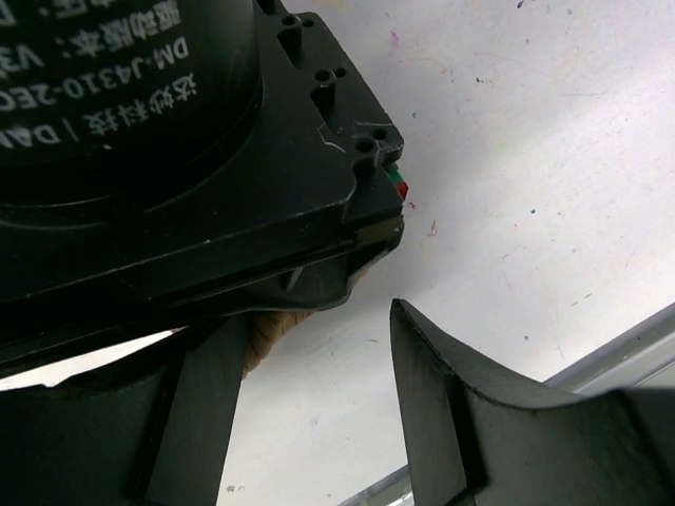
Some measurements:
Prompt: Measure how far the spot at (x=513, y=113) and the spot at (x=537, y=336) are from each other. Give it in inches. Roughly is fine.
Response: Roughly 4 inches in a straight line.

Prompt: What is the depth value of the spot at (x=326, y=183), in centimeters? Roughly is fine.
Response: Maybe 7 centimeters.

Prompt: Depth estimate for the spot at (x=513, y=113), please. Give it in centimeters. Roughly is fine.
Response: Its depth is about 17 centimeters.

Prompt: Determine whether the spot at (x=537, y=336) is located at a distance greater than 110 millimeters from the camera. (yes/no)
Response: yes

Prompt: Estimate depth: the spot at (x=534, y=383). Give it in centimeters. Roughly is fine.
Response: Its depth is about 7 centimeters.

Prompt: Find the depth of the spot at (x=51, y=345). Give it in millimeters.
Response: I'd estimate 68 millimeters.

